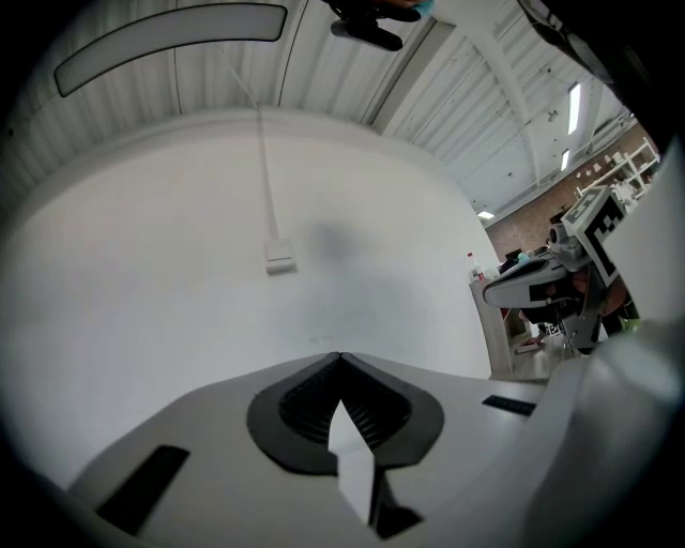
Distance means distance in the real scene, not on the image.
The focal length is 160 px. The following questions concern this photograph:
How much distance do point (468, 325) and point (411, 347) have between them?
456 mm

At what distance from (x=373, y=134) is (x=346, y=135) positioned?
368 millimetres

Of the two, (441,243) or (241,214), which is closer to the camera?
(241,214)

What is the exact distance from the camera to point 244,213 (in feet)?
1.554

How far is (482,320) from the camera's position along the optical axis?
2.497 feet

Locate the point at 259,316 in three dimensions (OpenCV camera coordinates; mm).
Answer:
(-213, 113, 400)

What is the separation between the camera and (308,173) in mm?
634

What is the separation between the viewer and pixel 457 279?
78.9 centimetres

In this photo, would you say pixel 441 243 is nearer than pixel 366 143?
Yes

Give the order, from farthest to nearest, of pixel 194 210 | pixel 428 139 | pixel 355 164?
pixel 428 139, pixel 355 164, pixel 194 210

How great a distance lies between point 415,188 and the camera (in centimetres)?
95.5

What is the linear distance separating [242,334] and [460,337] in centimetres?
91.4

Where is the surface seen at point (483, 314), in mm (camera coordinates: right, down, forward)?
(855, 237, 755)

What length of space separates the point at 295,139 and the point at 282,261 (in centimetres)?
74.5

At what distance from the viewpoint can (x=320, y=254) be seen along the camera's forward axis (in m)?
0.525

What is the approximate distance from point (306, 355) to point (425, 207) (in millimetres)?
1043

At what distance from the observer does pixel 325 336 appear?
44.7cm

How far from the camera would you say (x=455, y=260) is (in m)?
0.845

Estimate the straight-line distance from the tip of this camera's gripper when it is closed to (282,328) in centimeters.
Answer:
35.5

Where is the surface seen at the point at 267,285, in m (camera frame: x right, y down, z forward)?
(-0.203, 0.031, 0.433)

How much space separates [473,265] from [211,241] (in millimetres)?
1308

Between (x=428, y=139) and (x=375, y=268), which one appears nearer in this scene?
(x=375, y=268)

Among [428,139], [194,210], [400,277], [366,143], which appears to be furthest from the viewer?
[428,139]

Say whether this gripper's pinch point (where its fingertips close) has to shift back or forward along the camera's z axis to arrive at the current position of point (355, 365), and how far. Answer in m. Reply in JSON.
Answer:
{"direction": "back", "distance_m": 0.023}

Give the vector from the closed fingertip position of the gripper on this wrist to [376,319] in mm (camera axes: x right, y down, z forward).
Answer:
(117, 99, 412)

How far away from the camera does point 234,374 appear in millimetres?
328

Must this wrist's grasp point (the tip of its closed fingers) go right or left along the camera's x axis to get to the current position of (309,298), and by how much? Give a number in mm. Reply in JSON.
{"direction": "left", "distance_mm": 94}
